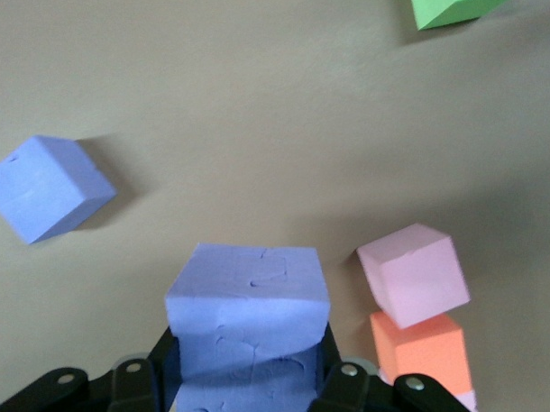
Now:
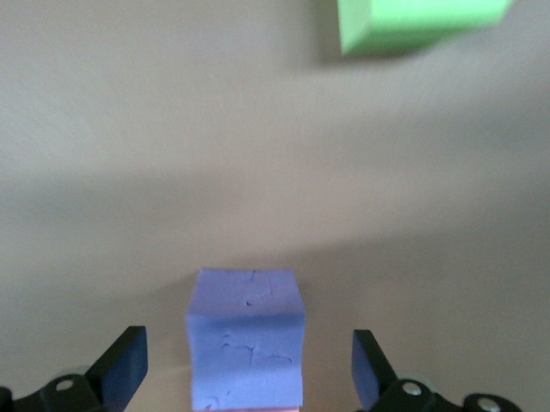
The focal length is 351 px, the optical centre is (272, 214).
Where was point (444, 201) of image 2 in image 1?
[501, 122]
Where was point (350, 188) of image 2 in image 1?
[435, 122]
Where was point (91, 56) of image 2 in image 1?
[256, 58]
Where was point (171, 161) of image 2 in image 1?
[312, 121]
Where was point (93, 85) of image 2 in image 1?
[258, 77]
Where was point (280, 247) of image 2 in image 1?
[392, 172]
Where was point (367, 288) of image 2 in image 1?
[457, 194]
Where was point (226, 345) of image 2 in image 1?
moved
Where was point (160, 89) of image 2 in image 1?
[302, 73]
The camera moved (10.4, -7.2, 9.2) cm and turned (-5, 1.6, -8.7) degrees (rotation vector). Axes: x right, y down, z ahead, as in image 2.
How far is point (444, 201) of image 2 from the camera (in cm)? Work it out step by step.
Match in image 1: (501, 122)
Lens distortion: small
Corrected for the turn = (501, 122) rotated by (5, -1.6, 8.7) degrees = (506, 126)
Disparity in y = 126 - 201 = -75 px
Pixels from centre = 126 - 214 = -88 px
Depth = (focal length * move down - pixels from centre * move ahead) / disparity = (351 * (-7.2) - (-88) * 9.2) / (-75) = (-2527.2 - (-809.6)) / (-75) = -1717.6 / (-75) = 22.9 cm
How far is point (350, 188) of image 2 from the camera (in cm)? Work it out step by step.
Match in image 1: (435, 122)
Lens distortion: small
Corrected for the turn = (435, 122) rotated by (5, -1.6, 8.7) degrees = (441, 116)
Disparity in x = 441 - 350 = 91 px
Pixels from centre = 441 - 272 = 169 px
Depth = (focal length * move right - pixels from centre * move ahead) / disparity = (351 * 10.4 - 169 * 9.2) / 91 = (3650.4 - 1554.8) / 91 = 2095.6 / 91 = 23.0 cm
